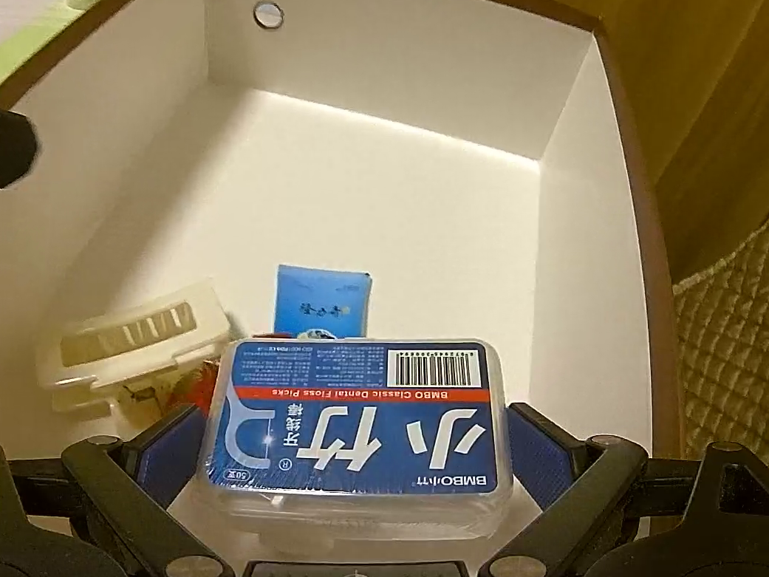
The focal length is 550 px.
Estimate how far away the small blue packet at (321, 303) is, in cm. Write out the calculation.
Physical span ~ 4.5 cm
Endpoints: (275, 300), (368, 308)
Span in pixels = sqrt((368 - 275)**2 + (308 - 300)**2) = 93 px
Distance from the camera = focal length * physical span / span in pixels = 550 * 4.5 / 93 = 26.6 cm
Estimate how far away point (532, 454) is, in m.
0.112
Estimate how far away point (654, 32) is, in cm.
50.1
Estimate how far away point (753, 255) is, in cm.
55.3
